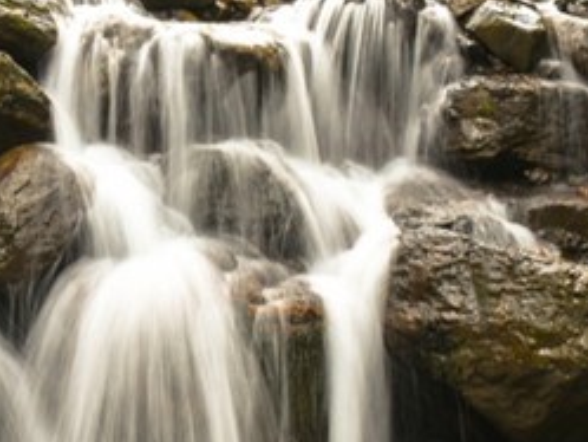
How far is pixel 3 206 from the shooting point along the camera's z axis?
7.69 metres

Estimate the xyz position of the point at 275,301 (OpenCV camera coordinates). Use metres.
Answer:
(-0.11, 0.46, 7.46)

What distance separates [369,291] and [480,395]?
42.8 inches

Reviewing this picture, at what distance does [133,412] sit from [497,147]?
3182 mm

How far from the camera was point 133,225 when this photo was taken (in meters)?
8.07

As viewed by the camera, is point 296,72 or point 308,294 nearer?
point 308,294

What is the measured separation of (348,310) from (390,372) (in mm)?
471

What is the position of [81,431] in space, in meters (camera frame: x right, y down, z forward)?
(-1.20, 1.18, 7.28)

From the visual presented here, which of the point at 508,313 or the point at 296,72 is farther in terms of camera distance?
the point at 296,72

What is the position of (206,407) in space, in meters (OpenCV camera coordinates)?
(-0.49, 1.04, 7.23)

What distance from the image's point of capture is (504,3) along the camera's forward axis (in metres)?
9.90

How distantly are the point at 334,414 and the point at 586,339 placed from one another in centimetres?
145

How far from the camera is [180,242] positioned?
804 cm

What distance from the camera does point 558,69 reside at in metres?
9.54

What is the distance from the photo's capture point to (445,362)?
6.92 metres

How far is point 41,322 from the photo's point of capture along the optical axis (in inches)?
298

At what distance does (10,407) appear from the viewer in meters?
7.33

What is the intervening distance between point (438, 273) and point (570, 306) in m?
0.72

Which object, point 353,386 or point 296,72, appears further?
point 296,72

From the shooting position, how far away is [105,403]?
7303mm

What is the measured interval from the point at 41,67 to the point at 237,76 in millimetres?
1397
